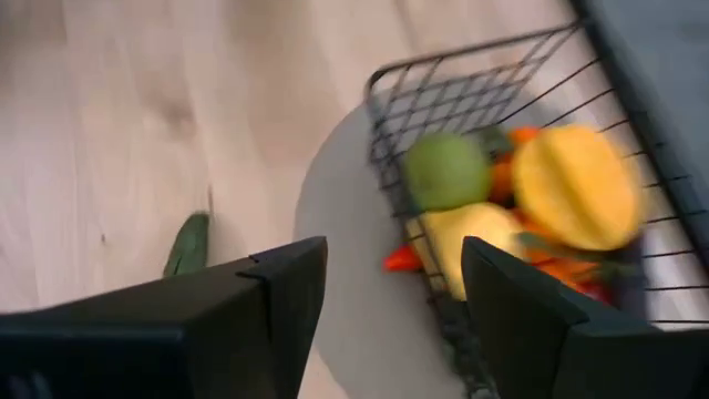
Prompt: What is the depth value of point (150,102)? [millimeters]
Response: About 334 mm.

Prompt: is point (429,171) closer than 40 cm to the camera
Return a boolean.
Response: True

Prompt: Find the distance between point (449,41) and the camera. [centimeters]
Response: About 41.6 cm.

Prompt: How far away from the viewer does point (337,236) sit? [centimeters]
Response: About 33.3 cm.

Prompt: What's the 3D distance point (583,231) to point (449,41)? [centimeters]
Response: About 26.7 cm.

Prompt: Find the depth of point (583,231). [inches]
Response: About 9.9 in.

